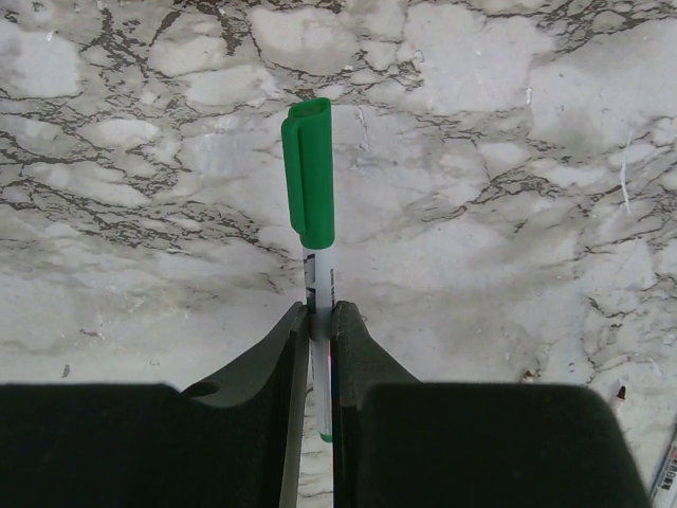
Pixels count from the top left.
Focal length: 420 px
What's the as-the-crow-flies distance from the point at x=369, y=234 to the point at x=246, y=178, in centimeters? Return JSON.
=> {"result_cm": 5.6}
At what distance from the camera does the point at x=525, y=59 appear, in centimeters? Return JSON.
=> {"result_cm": 17.2}
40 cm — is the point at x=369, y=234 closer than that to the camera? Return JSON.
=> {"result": true}
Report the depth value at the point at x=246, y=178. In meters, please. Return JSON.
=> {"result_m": 0.163}
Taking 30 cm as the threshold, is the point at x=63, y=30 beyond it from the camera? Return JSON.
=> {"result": false}
